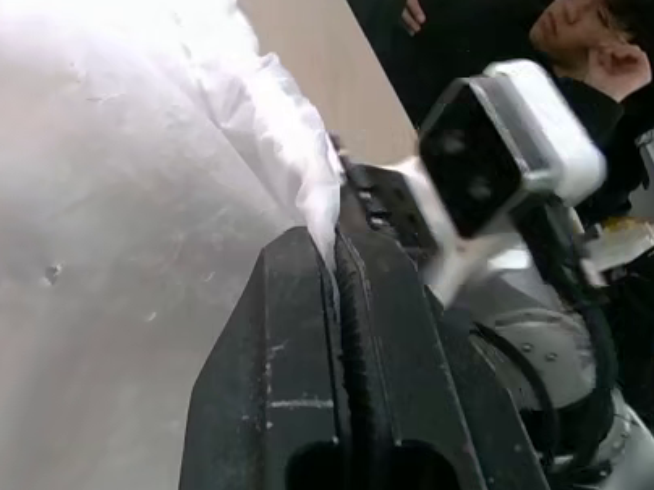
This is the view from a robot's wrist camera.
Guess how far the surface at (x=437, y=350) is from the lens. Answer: The surface at (x=437, y=350) sits about 7 cm away.
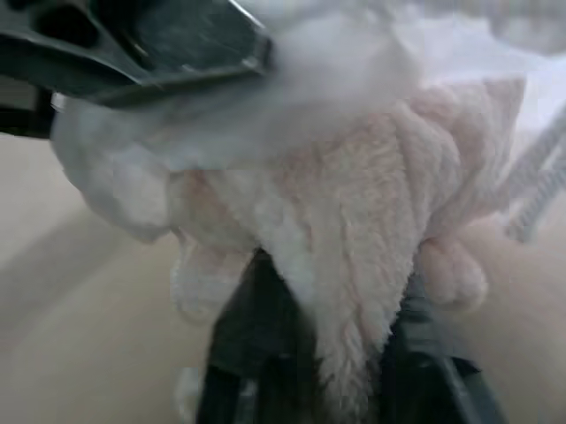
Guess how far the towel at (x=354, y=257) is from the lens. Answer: The towel at (x=354, y=257) sits about 6 cm away.
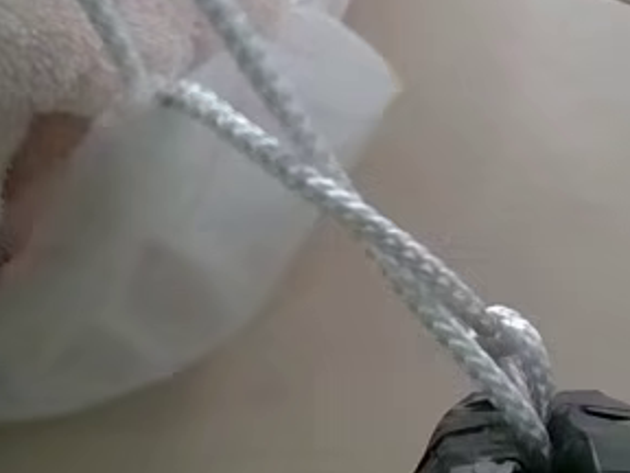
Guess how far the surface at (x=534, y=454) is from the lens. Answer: The surface at (x=534, y=454) sits about 8 cm away.
